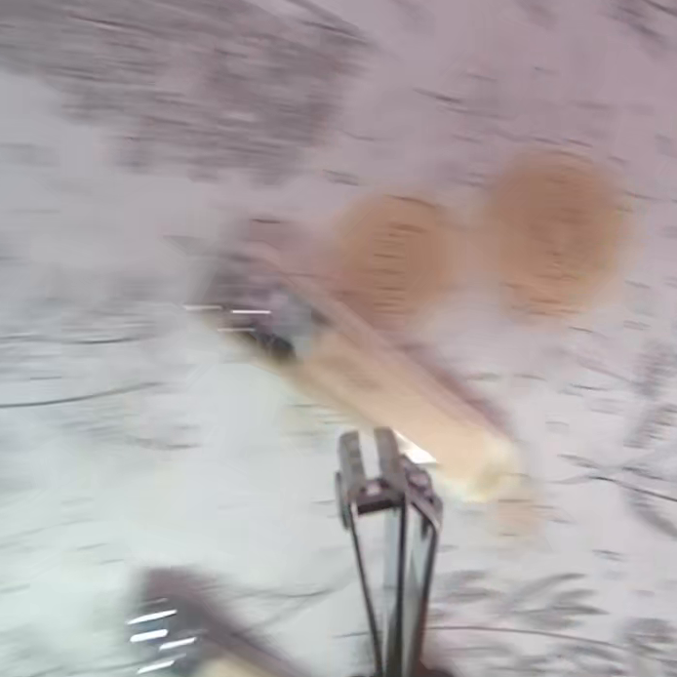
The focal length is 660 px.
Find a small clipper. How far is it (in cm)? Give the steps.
Pixel: (264, 304)
Opposite edges: (221, 256), (511, 483)
Apparent size = sqrt((511 - 221)**2 + (483 - 256)**2) = 368 px
Physical size ~ 9.1 cm
Distance from the camera = focal length * physical size / apparent size = 660 * 9.1 / 368 = 16.3 cm
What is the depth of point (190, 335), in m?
0.153
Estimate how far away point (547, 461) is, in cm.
18.1
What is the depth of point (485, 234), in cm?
16.5
